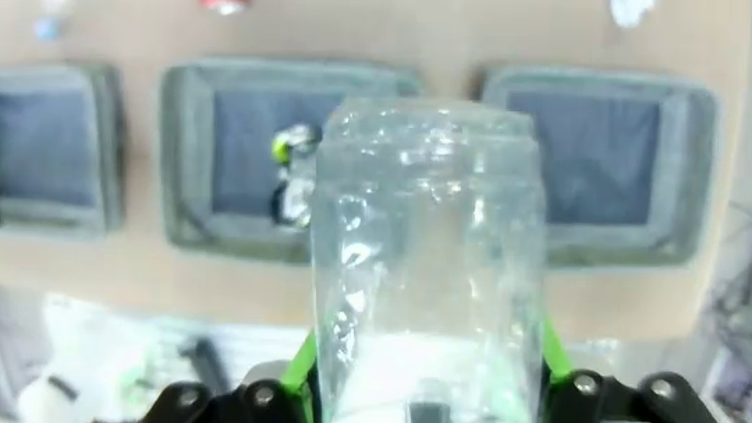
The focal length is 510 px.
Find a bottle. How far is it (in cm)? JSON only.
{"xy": [429, 220], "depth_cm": 11.2}
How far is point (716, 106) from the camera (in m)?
0.498
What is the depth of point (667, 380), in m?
0.094
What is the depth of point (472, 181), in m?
0.112
